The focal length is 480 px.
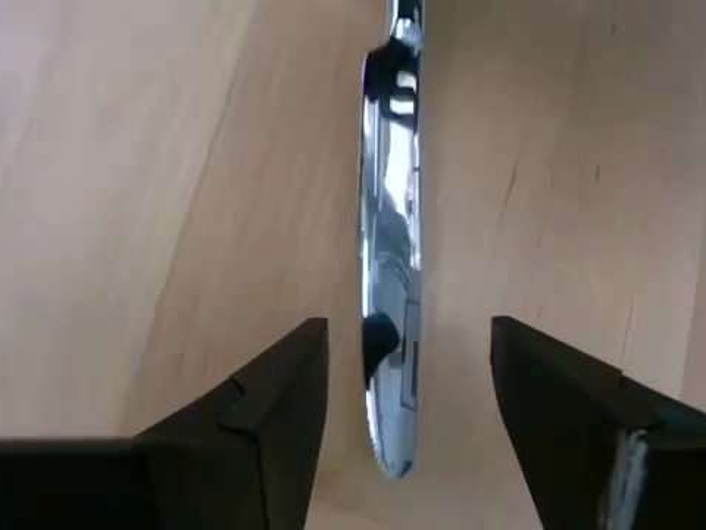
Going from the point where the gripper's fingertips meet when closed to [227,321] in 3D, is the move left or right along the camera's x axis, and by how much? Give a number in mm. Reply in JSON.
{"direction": "left", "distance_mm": 45}

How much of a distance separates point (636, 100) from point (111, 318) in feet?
0.513

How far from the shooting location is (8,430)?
0.116 metres

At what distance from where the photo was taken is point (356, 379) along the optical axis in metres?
0.122

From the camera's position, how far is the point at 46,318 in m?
0.120

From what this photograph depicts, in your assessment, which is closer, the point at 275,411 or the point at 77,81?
the point at 275,411

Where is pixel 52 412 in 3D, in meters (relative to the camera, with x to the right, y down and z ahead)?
(-0.072, 0.036, 0.117)

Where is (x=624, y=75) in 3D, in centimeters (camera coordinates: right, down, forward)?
(8.0, -5.6, 13.8)

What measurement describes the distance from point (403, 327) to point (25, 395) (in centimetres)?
9.2

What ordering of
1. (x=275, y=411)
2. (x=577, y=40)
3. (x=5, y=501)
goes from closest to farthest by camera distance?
1. (x=5, y=501)
2. (x=275, y=411)
3. (x=577, y=40)

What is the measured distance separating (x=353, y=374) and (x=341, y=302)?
18 mm

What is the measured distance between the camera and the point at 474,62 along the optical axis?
13.6 centimetres

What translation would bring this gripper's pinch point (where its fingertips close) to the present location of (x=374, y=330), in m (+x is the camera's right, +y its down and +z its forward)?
(-0.008, -0.002, 0.005)

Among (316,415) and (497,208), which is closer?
(316,415)

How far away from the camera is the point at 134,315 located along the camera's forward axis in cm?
12.1

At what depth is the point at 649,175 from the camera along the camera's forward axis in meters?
0.134

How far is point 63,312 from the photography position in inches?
4.73

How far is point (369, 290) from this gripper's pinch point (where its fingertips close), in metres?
0.016

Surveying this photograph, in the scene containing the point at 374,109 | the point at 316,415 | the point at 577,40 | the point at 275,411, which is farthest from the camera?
the point at 577,40

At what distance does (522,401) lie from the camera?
0.088 meters

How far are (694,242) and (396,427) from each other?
0.099 m

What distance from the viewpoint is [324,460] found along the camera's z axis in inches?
4.67

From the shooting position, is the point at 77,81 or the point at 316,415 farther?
the point at 77,81

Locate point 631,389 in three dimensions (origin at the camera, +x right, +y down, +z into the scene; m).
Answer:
(0.042, 0.019, 0.071)

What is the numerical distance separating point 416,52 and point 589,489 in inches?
3.98

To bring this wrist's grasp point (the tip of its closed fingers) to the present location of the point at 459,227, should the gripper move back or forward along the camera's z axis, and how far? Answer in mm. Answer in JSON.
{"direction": "forward", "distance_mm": 20}
